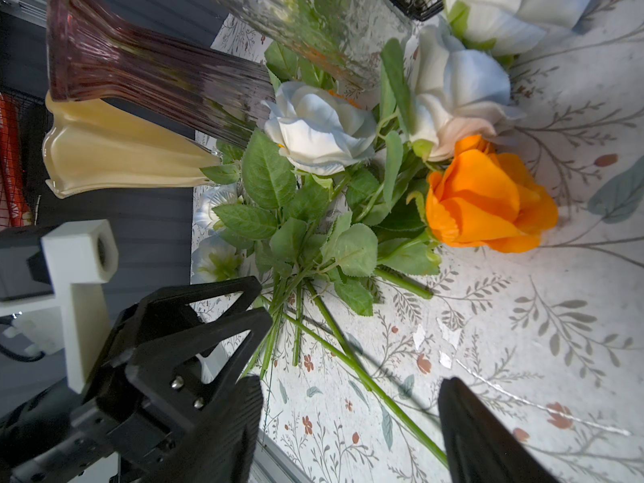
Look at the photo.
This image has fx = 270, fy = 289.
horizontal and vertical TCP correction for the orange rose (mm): 64 to the right, then 43 up
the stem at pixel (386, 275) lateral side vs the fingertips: right
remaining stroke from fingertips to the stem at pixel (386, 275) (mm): 126
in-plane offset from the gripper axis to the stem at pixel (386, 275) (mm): 27 to the right, then 40 down
